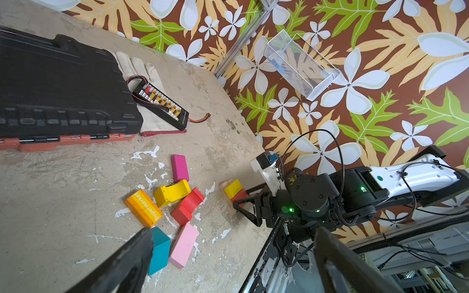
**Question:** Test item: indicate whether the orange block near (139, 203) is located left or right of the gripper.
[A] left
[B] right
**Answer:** A

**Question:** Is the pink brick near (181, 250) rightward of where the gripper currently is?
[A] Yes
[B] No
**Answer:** B

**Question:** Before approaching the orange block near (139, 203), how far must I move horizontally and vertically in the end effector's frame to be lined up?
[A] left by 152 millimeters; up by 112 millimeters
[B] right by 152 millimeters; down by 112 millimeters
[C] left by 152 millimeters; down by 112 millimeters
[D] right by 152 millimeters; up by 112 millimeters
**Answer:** C

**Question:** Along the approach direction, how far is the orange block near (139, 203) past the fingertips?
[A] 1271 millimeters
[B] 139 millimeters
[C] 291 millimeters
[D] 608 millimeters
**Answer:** B

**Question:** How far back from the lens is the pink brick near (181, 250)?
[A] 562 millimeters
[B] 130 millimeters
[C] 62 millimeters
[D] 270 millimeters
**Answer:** D

